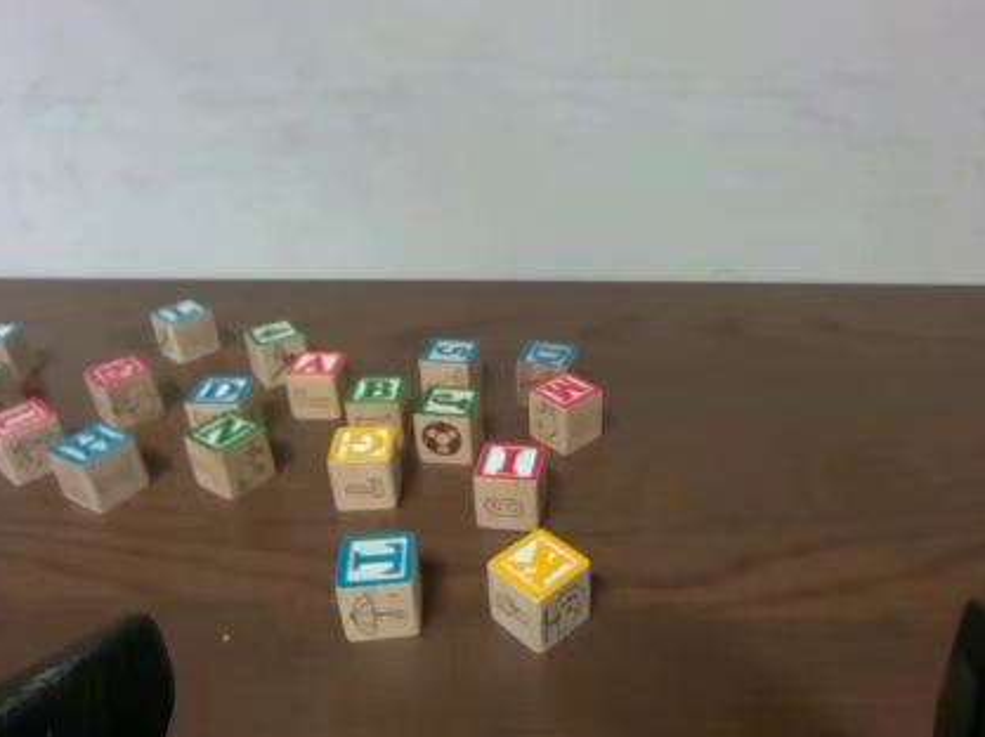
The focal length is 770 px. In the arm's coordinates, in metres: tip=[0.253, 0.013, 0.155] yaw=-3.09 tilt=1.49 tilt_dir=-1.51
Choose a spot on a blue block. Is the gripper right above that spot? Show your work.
Blue block: at (379, 568)
Spot straight below the gripper: below the image
Offset right in the image ≈ -0.072 m
Offset up in the image ≈ 0.166 m
Image right, in the arm's axes = (cos(yaw), sin(yaw)) = (cos(-3.09), sin(-3.09)) = (-0.999, -0.052)
Image up, in the arm's axes = (-sin(yaw), cos(yaw)) = (0.052, -0.999)
Move = offset right * image right + offset up * image up = -0.072 * (-0.999, -0.052) + 0.166 * (0.052, -0.999) = (0.081, -0.162) m
Target = tip + move = (0.253, 0.013) + (0.081, -0.162) = (0.334, -0.149) m
Distance to move = sqrt(0.081^2 + (-0.162)^2) = 0.181 m
Lined up (within 0.02 m)? 0.181 >= 0.02, so no
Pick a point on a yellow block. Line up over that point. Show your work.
Yellow block: at (542, 570)
Spot straight below the gripper: below the image
Offset right in the image ≈ -0.008 m
Offset up in the image ≈ 0.165 m
Image right, in the arm's axes = (cos(yaw), sin(yaw)) = (cos(-3.09), sin(-3.09)) = (-0.999, -0.052)
Image up, in the arm's axes = (-sin(yaw), cos(yaw)) = (0.052, -0.999)
Move = offset right * image right + offset up * image up = -0.008 * (-0.999, -0.052) + 0.165 * (0.052, -0.999) = (0.017, -0.164) m
Target = tip + move = (0.253, 0.013) + (0.017, -0.164) = (0.270, -0.151) m
Distance to move = sqrt(0.017^2 + (-0.164)^2) = 0.165 m
Already lined up (within 0.02 m)? 0.165 >= 0.02, so no
